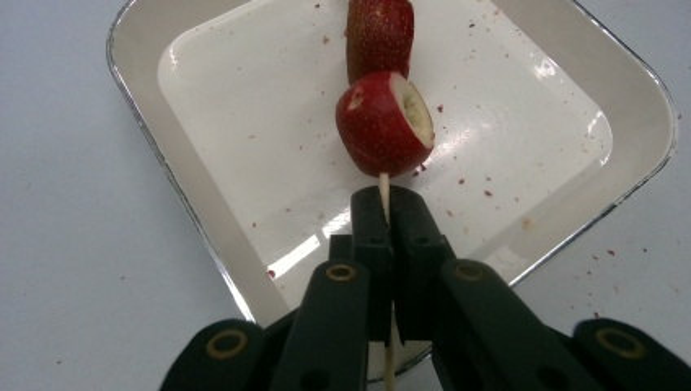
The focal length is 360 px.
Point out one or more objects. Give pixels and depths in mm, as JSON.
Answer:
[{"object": "thin pale wooden skewer", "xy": [385, 191], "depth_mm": 95}, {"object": "white square-cornered tray", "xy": [196, 191], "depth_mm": 108}]

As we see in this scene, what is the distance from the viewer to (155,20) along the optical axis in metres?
0.13

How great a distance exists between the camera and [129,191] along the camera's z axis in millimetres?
119

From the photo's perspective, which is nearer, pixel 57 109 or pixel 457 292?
pixel 457 292

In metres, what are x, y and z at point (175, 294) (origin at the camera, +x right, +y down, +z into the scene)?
(-0.053, 0.030, 0.108)

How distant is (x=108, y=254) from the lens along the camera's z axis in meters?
0.11

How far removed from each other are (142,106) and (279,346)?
0.298 feet

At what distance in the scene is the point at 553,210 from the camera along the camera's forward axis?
118 mm

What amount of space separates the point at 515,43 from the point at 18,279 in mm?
193

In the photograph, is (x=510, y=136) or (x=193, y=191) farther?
(x=510, y=136)

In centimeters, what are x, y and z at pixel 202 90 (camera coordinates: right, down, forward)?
(-5.3, -3.9, 13.0)

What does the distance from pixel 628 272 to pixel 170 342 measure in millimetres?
146

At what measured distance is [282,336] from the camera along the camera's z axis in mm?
64

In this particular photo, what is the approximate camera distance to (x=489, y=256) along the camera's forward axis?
11.2 centimetres

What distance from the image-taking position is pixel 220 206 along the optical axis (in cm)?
11.4

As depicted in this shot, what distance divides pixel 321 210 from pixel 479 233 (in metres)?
0.05

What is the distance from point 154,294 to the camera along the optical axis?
108 mm

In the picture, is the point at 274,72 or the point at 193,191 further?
the point at 274,72
